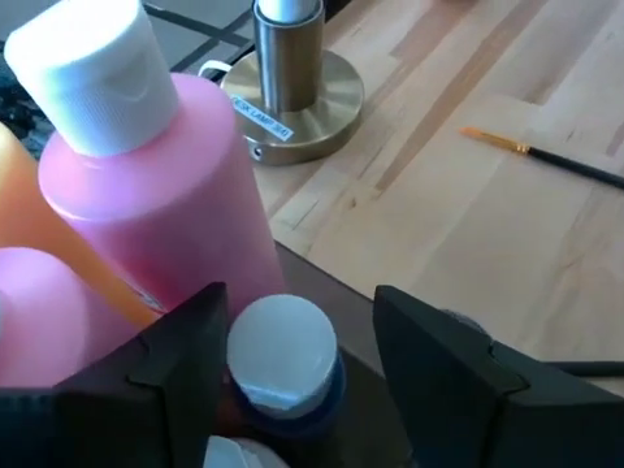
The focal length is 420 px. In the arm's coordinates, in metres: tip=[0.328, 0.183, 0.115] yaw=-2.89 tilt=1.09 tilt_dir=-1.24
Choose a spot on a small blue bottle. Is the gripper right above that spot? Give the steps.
Small blue bottle: at (284, 358)
Spot straight below the gripper: (302, 310)
Gap right in the picture ≈ -0.005 m
Gap up in the picture ≈ -0.015 m
Picture right, in the arm's axes = (cos(yaw), sin(yaw)) = (cos(-2.89), sin(-2.89)) = (-0.969, -0.249)
Picture up, in the arm's axes = (-sin(yaw), cos(yaw)) = (0.249, -0.969)
Move = gap right × picture right + gap up × picture up = -0.005 × (-0.969, -0.249) + (-0.015) × (0.249, -0.969) = (0.001, 0.016) m
Goal = tip + move = (0.328, 0.183) + (0.001, 0.016) = (0.329, 0.199) m
Length of the move = √(0.001² + 0.016²) = 0.016 m
Lined up (within 0.02 m)? 0.016 < 0.02, so yes
